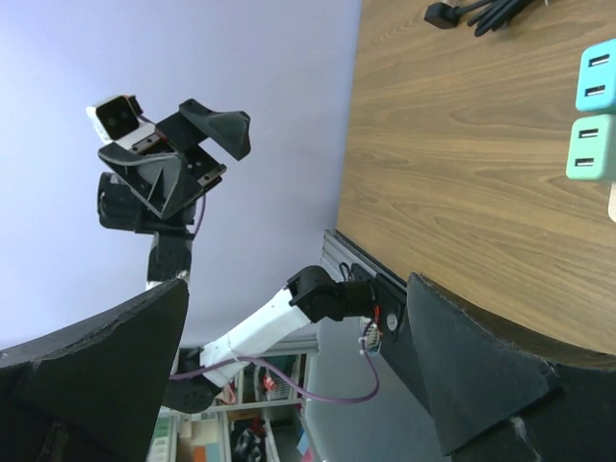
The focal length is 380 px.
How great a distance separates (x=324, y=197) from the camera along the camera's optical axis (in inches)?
35.75

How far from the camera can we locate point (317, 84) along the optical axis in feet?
2.720

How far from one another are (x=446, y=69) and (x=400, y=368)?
43.3cm

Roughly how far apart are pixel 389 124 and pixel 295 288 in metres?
0.316

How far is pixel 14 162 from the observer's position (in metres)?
0.717

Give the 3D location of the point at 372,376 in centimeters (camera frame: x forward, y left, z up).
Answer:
(68.2, -11.2, -25.7)

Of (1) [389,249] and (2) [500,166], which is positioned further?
(1) [389,249]

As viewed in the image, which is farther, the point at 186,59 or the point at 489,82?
the point at 186,59

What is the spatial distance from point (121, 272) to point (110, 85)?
388 mm

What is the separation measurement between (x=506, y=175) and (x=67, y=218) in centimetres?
79.5

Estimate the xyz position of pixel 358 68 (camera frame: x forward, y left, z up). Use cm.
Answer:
(76.8, -9.9, 33.5)

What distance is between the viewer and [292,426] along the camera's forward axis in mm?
2611

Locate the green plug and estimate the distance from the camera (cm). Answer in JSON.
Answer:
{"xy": [592, 149], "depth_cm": 23.2}

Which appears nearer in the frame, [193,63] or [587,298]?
[587,298]

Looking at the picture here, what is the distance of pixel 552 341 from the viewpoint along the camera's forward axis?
8.3 centimetres

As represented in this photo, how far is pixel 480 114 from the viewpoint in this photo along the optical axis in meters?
0.434

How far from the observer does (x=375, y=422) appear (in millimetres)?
662

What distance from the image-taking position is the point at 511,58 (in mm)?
390

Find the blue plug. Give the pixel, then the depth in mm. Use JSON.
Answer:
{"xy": [597, 77], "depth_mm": 230}
